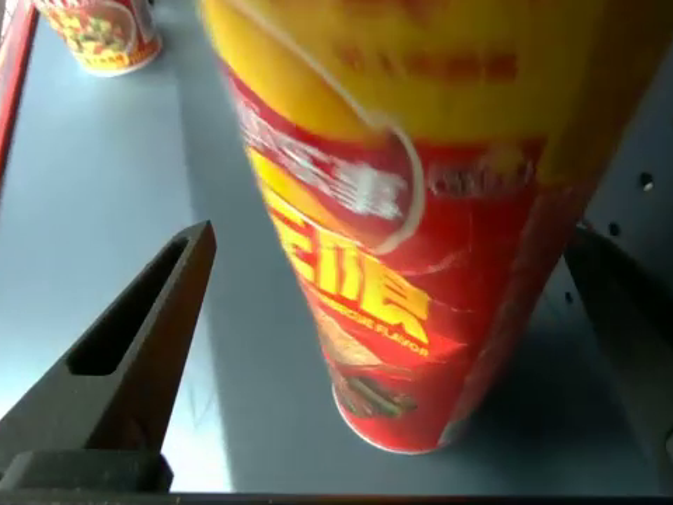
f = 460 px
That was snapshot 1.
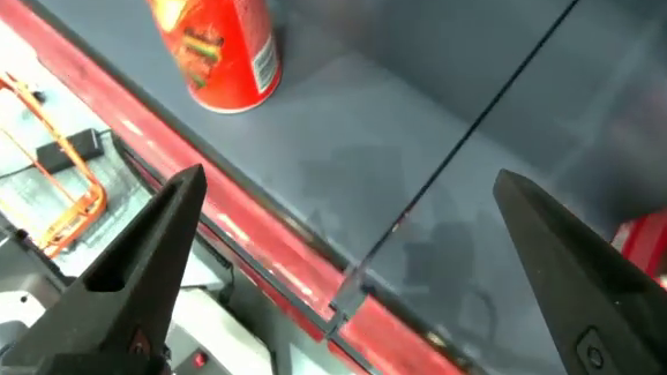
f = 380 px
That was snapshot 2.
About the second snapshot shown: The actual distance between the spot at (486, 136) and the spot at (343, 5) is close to 6.2 in.
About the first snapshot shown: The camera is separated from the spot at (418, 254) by 2.9 in.
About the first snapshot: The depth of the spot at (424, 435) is 6.5 in.
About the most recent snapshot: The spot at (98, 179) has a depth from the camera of 56.6 in.
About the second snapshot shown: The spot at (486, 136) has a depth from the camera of 10.6 in.
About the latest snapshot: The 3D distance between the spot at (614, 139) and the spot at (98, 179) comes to 62.8 in.
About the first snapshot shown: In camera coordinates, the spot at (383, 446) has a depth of 8.0 in.
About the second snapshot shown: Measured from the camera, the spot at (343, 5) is 12.5 in away.
